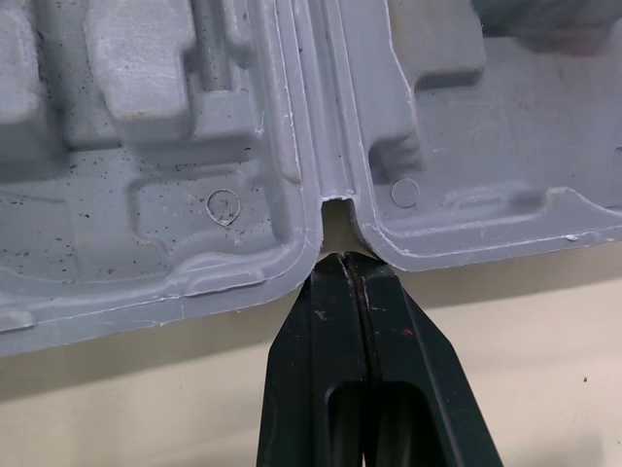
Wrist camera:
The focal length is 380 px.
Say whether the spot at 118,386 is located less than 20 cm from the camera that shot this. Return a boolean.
true

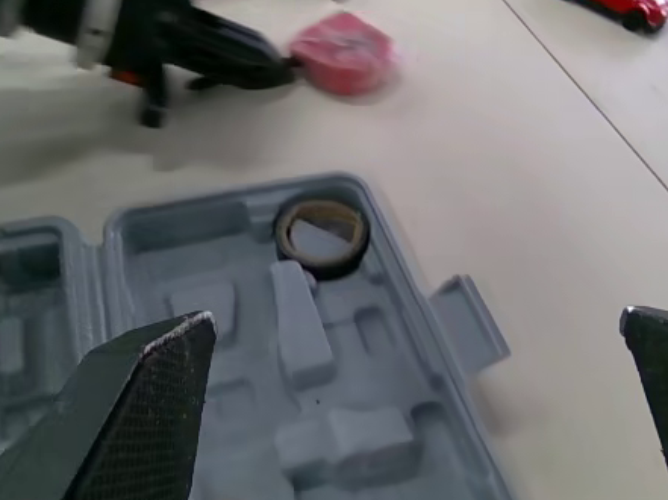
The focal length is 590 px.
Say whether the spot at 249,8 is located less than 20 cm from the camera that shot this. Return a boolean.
false

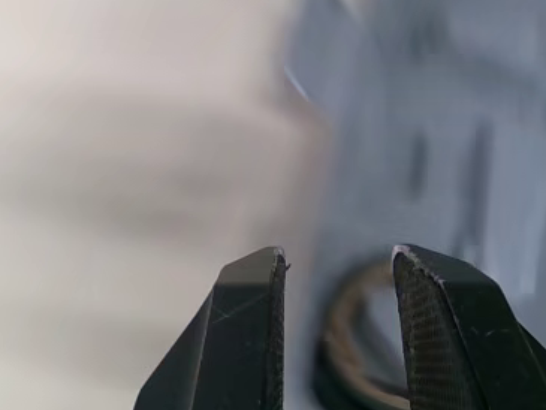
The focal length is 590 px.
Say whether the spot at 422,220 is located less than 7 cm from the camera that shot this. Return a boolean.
false

